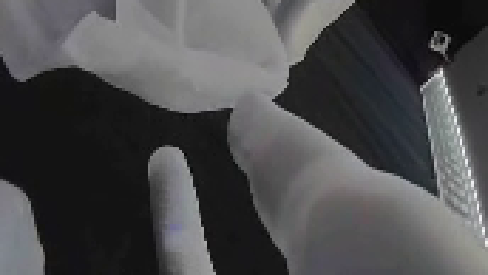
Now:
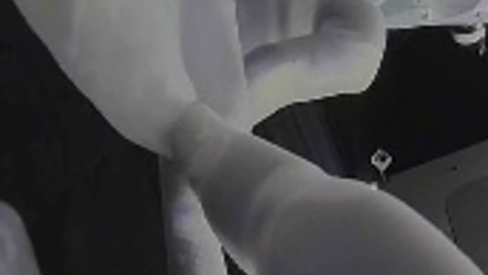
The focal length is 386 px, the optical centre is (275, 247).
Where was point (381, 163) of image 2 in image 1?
[441, 45]
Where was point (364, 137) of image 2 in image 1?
[417, 22]
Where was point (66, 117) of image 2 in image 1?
[134, 131]
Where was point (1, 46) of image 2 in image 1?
[56, 99]
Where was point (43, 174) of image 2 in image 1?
[130, 190]
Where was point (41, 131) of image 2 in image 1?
[116, 154]
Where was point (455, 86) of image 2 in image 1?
out of view
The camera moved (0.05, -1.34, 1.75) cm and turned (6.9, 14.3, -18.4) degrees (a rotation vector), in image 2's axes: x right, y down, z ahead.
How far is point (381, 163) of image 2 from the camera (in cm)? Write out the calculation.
Match in image 1: (441, 45)
Lens distortion: too large to triangulate
Depth ≈ 308.7 cm
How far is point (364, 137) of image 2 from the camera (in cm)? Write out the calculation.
Match in image 1: (417, 22)
Lens distortion: too large to triangulate
Depth ≈ 300.3 cm
